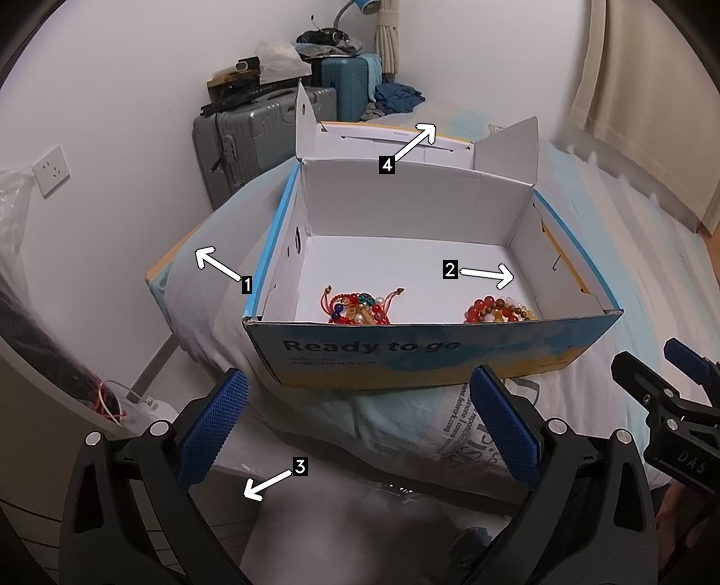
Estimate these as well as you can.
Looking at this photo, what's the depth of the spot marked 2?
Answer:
Roughly 0.363 metres.
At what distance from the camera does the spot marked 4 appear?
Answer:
Roughly 0.873 metres.
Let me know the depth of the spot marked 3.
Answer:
Roughly 0.503 metres.
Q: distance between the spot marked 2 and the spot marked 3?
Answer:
Roughly 0.721 metres.
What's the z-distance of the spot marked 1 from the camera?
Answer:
Roughly 0.391 metres.
